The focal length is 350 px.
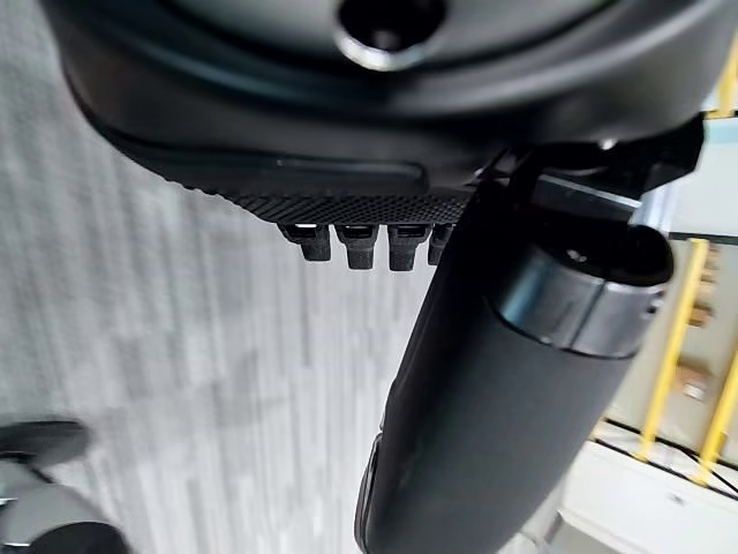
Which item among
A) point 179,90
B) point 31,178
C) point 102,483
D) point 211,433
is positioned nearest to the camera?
point 179,90

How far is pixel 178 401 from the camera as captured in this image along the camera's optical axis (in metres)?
0.629

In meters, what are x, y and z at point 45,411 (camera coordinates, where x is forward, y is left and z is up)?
(0.493, 0.488, -0.168)

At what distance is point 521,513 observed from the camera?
0.058m

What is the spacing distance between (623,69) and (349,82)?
3.2 centimetres

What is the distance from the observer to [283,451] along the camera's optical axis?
85.7 cm

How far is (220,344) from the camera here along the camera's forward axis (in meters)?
0.665

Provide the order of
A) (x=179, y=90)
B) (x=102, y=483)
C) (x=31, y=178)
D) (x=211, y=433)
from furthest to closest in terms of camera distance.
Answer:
(x=211, y=433), (x=102, y=483), (x=31, y=178), (x=179, y=90)

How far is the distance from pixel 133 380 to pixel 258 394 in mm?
245

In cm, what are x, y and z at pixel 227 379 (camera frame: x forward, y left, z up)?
(69.3, 31.5, -17.0)

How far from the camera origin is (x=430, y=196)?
2.77 inches

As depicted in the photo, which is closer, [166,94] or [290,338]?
[166,94]

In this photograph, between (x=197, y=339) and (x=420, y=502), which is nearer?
(x=420, y=502)

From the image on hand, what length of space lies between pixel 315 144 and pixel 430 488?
0.057 metres

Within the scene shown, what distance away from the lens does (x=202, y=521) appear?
0.725 metres

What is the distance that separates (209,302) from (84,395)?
22.0 cm

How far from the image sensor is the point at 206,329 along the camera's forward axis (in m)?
0.638

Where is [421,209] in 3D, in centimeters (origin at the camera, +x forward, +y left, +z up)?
(8.1, -0.8, 1.9)

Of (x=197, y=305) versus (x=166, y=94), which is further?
(x=197, y=305)

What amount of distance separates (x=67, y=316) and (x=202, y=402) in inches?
10.40

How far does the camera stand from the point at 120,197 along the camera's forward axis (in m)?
0.507

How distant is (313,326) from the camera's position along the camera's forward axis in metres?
0.832

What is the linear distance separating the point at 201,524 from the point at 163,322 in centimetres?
45.4
